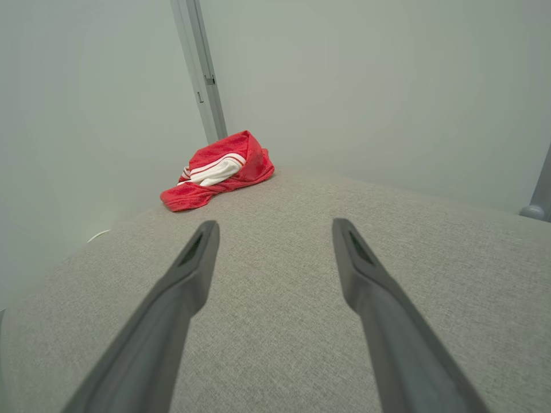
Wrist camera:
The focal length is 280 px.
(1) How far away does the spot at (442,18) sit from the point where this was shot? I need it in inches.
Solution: 20.7 inches
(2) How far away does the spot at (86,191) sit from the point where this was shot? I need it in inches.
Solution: 31.7 inches
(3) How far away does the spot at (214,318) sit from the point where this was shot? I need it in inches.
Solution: 10.1 inches
